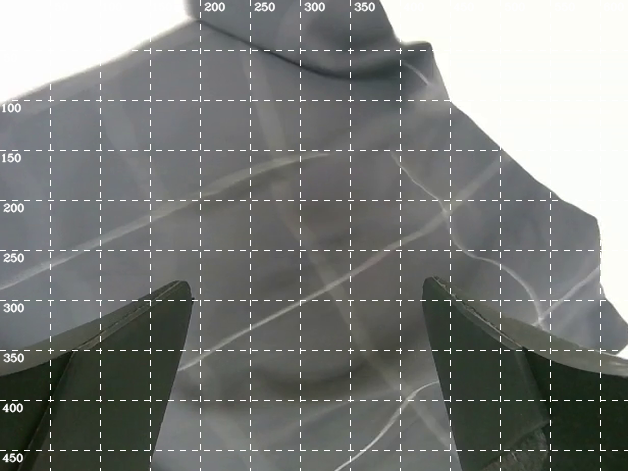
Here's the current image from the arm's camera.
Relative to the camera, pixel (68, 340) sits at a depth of 0.092 m.
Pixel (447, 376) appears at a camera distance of 0.122 m.
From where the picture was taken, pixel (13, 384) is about 0.065 m away.
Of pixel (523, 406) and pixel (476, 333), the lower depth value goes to pixel (523, 406).
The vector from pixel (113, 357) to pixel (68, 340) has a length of 0.010 m.
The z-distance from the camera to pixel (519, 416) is 0.077 m.
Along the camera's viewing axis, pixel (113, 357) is 0.095 m out.
